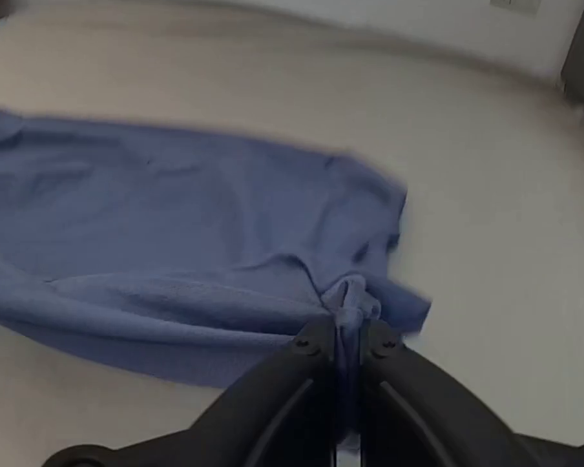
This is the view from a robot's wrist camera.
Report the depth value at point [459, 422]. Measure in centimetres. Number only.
6.4
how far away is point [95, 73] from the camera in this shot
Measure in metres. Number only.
0.637
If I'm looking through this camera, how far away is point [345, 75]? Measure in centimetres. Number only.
73.6
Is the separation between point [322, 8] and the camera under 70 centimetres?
No
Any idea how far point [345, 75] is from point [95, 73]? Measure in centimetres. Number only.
53.0
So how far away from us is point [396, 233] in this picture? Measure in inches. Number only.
15.4
